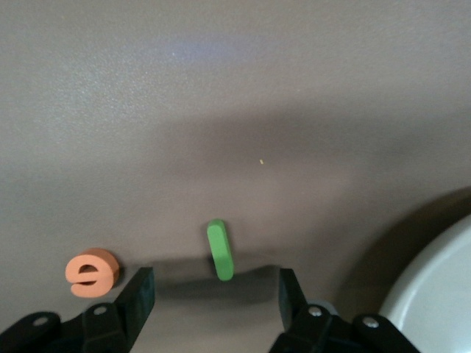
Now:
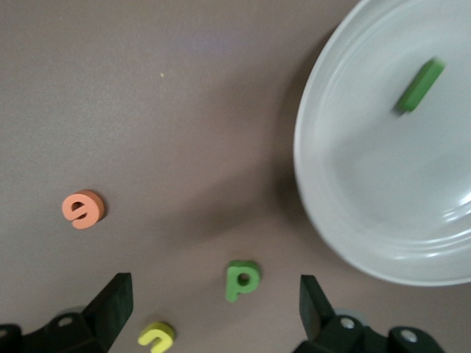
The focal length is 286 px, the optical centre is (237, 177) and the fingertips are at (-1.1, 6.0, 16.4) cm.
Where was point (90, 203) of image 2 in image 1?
[104, 269]
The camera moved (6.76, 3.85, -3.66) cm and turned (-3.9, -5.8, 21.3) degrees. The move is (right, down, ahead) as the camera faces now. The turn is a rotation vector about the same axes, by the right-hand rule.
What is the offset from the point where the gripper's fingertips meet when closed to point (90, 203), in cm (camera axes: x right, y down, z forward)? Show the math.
Match in image 1: (104, 269)
Lens distortion: small
Corrected for the turn = (104, 269) rotated by (3.9, 5.8, -21.3) degrees = (176, 280)
Shift in x = 176 − 90 = 86 px
Pixels from centre = 176 − 237 = -61 px
Depth = (focal length × move right − pixels from centre × move ahead) / shift = (286 × 6.76 − (-61) × (-3.66)) / 86 = (1933.36 − 223.26) / 86 = 1710.1 / 86 = 19.9 cm
Right of the camera = (x − centre x) × depth / focal length = (90 − 237) × 19.9 / 286 = -10.2 cm
Down from the camera = (y − centre y) × depth / focal length = (203 − 177) × 19.9 / 286 = 1.8 cm
Offset = (right, down, depth) − fingertips = (-10.2, 1.8, 19.9) − (-1.1, 6.0, 16.4) = (-9.1, -4.2, 3.5) cm
Between the fingers? no
